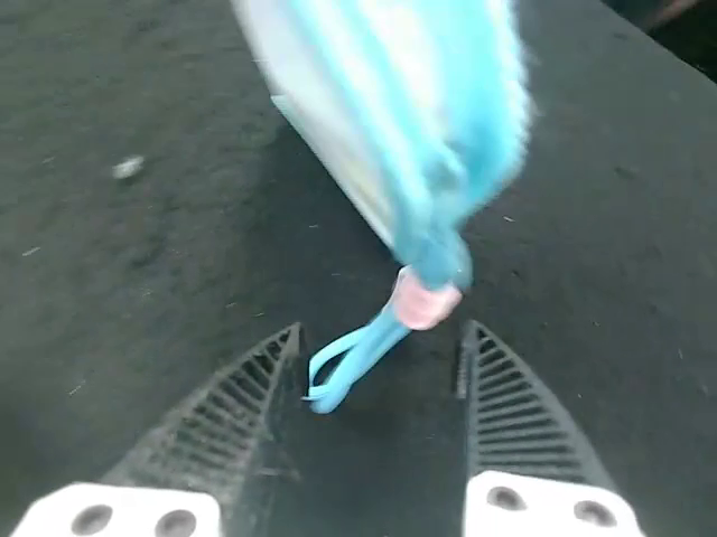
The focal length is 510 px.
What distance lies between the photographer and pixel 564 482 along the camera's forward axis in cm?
8.5

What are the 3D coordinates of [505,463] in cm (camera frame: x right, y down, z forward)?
(2.7, 3.5, 8.9)

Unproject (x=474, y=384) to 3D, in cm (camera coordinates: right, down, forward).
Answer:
(2.7, 2.6, 11.1)

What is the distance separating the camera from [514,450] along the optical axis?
0.092m

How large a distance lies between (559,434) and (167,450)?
72mm

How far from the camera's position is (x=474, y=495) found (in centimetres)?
7.8

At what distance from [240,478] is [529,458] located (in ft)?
0.166

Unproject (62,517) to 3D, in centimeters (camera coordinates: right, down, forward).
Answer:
(-4.1, 3.6, 7.3)

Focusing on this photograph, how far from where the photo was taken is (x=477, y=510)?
2.96 inches

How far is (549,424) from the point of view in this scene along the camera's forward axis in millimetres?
99

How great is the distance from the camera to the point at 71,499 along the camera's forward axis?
75 mm

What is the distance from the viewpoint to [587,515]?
0.255 feet

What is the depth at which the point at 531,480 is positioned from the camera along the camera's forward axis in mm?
80

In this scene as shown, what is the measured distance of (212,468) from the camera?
8.7 centimetres
